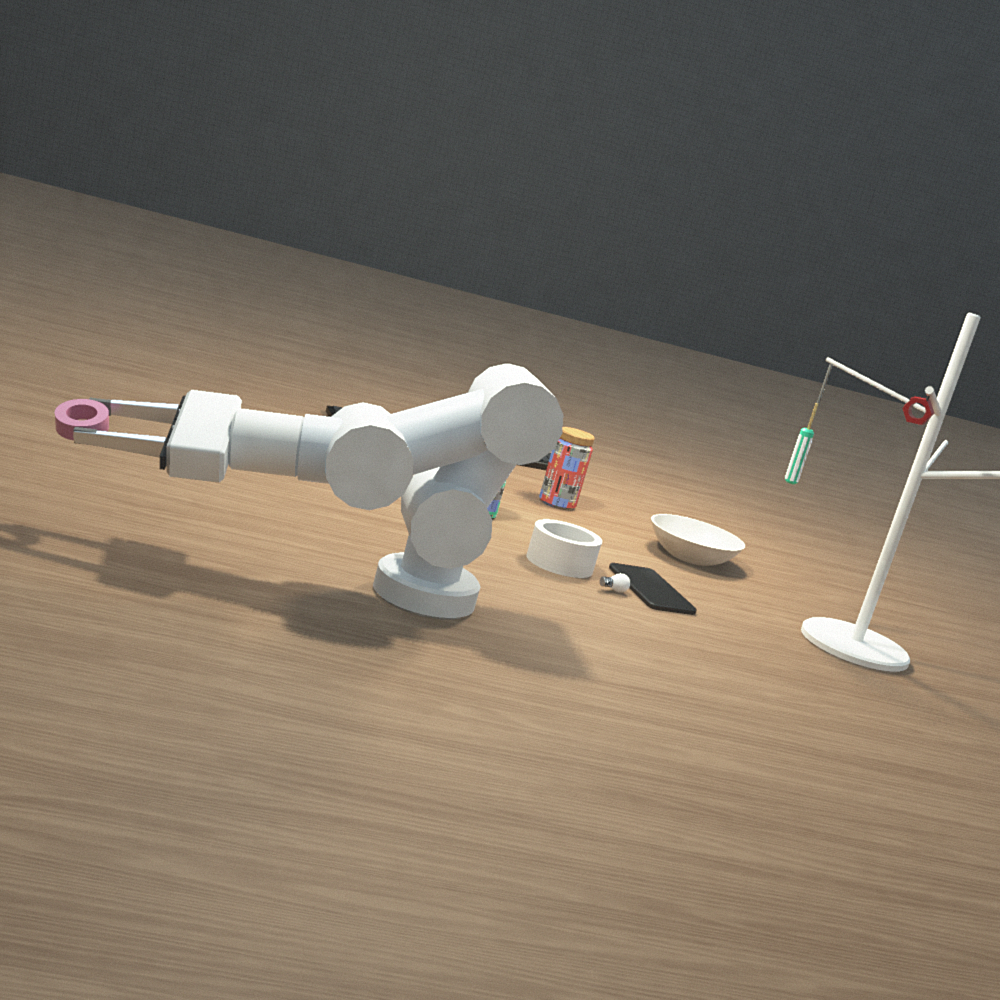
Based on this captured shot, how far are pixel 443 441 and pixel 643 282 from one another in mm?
3769

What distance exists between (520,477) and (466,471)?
0.78m

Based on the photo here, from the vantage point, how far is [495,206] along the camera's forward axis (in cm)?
484.2

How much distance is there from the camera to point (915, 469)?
164.4 centimetres

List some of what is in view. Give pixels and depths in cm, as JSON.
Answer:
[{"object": "bowl", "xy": [697, 535], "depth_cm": 200.5}, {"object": "phone", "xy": [654, 589], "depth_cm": 170.9}]

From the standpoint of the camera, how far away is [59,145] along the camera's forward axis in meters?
4.65

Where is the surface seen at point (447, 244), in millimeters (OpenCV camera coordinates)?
(-207, -1006, 4867)

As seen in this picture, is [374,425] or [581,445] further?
[581,445]

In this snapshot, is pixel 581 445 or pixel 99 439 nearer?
pixel 99 439

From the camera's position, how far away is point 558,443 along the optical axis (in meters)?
2.01

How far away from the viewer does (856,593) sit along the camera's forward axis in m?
2.01

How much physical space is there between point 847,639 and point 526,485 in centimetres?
64.2

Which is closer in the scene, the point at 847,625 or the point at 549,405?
the point at 549,405

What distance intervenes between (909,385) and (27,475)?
4.36 m

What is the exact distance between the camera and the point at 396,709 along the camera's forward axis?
1.16m

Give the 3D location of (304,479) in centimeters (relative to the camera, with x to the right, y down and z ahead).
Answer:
(-21.2, -2.2, 134.1)

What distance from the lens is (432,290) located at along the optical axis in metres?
4.65

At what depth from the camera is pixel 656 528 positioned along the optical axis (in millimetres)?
1916
